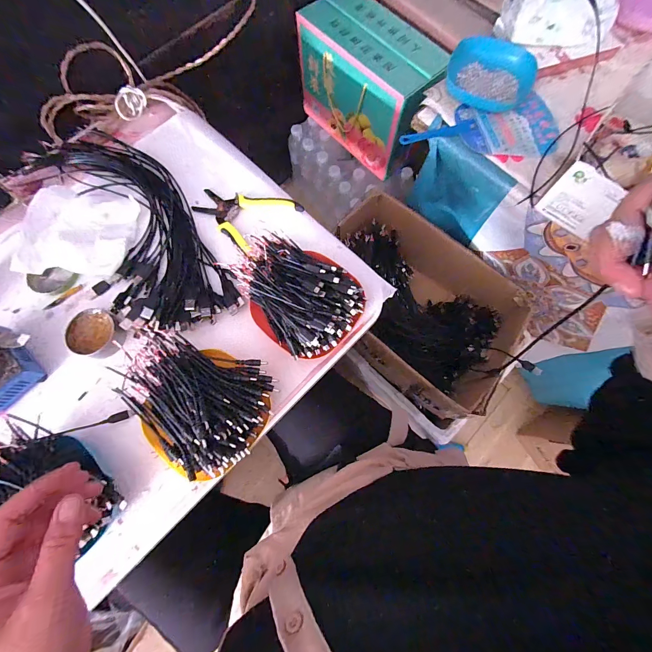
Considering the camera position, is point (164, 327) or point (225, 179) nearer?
point (164, 327)

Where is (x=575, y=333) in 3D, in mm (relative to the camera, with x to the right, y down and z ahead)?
(497, 14, 621)

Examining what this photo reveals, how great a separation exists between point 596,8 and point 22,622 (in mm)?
931

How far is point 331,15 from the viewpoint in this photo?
26.59 inches

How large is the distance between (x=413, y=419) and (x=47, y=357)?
2.164 ft

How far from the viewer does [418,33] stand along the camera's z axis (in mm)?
655

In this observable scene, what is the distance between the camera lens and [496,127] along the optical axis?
503 millimetres

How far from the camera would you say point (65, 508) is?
0.233 m

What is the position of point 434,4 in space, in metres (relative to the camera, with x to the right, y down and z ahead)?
(0.228, -0.667, 0.644)

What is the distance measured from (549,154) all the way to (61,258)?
0.766 meters

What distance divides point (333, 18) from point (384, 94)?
21.3 centimetres

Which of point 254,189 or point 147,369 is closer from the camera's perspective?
point 147,369

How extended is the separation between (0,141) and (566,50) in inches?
36.80

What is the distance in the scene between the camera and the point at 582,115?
509mm

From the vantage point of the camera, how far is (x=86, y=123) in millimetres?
547

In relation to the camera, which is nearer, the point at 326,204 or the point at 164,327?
the point at 164,327

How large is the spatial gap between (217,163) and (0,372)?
16.21 inches

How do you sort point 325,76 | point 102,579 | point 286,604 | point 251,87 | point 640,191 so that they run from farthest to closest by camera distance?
point 251,87
point 325,76
point 102,579
point 286,604
point 640,191

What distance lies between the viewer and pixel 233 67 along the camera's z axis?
786mm

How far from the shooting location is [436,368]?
2.443 ft

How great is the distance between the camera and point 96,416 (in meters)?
0.437

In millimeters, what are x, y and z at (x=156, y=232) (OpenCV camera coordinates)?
(-257, -144, 493)

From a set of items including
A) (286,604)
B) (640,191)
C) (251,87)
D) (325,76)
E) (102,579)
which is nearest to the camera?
(640,191)
